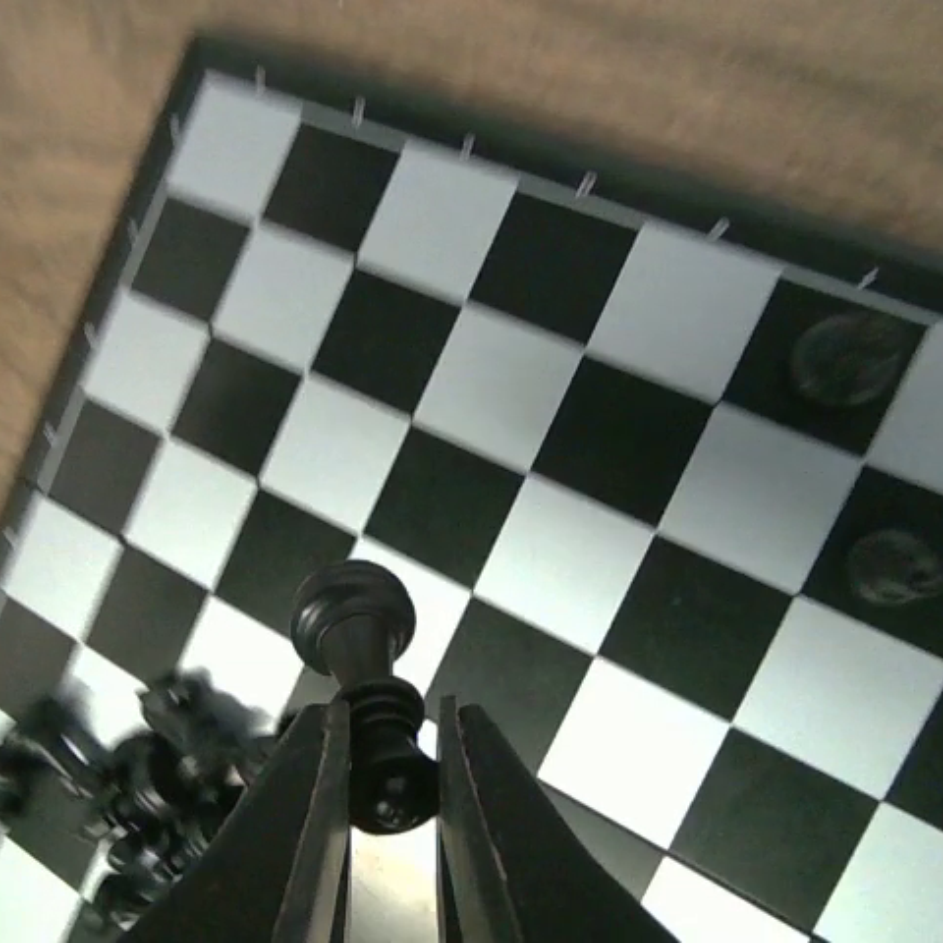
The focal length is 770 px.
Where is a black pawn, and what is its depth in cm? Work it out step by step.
Pixel: (847, 358)
Edge pixels: (790, 360), (904, 360)
Size in pixels = 904 - 790 = 114 px
Actual size: about 2.3 cm
Depth = focal length * actual size / size in pixels = 770 * 2.3 / 114 = 15.5 cm
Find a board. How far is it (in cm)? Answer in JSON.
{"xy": [446, 344], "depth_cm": 19.0}
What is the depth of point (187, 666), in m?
0.208
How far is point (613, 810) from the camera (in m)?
0.173
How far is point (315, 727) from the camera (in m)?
0.083
